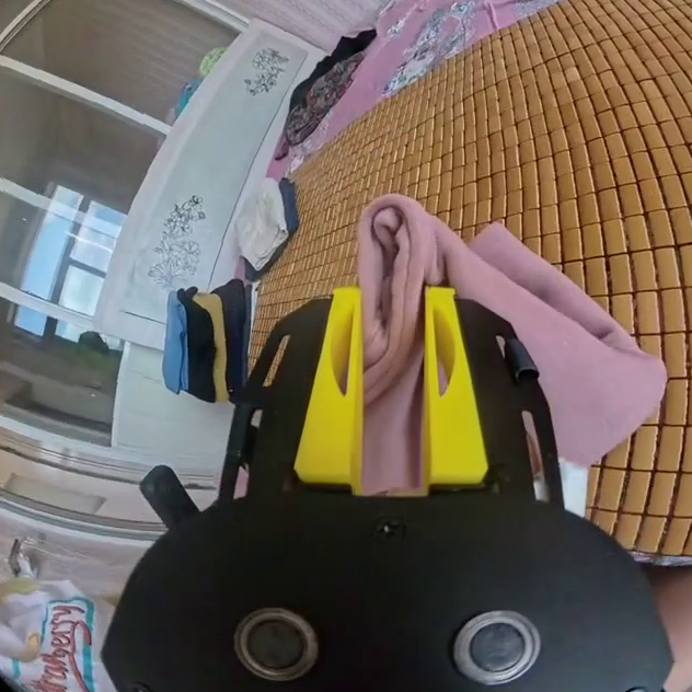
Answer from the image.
Measured from the camera, the surface at (624,181) is 0.7 feet away.
The Euclidean distance from the surface at (491,26) to the surface at (221,91) measures 5.0 feet.
In this image, the depth of the surface at (491,26) is roughly 1.3 feet.
Of the surface at (611,137) and the surface at (166,212), nearest the camera position is the surface at (611,137).
